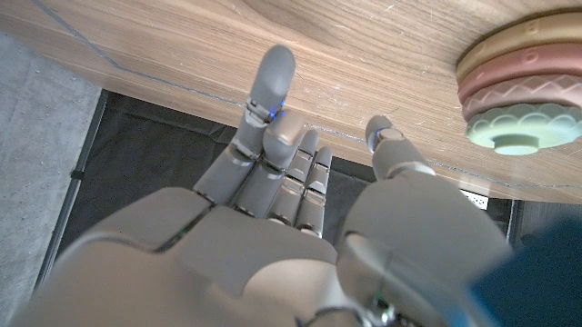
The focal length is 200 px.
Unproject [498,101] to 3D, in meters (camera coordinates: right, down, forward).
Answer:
(0.158, -0.050, 0.157)

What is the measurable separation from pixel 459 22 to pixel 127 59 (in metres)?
0.509

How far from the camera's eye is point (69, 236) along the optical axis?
0.652 metres

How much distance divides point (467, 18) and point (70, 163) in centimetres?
97.4

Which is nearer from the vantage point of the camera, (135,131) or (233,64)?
(233,64)

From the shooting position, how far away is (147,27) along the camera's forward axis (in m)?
0.273

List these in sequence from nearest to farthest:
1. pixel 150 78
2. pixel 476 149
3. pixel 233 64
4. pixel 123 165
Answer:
pixel 233 64 → pixel 476 149 → pixel 150 78 → pixel 123 165

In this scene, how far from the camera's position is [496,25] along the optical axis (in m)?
0.158

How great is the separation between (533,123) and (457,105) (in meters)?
0.140

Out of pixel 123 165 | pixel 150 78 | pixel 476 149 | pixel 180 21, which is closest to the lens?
pixel 180 21

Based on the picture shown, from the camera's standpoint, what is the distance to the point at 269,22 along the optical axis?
0.692 ft

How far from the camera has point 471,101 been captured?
0.175 m

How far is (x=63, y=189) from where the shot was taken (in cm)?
63.6

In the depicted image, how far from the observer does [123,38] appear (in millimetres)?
317

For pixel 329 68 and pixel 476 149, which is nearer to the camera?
pixel 329 68

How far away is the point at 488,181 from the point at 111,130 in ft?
3.867

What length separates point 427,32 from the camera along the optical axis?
0.582 feet

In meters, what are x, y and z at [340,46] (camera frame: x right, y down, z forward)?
(0.050, -0.124, 0.220)

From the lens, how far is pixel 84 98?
2.072 feet

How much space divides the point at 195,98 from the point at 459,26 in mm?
514

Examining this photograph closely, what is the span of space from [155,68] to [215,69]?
0.497 feet

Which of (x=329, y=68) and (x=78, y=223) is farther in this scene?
(x=78, y=223)

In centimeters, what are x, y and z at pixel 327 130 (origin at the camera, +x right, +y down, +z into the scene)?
(8.2, -9.1, 49.6)
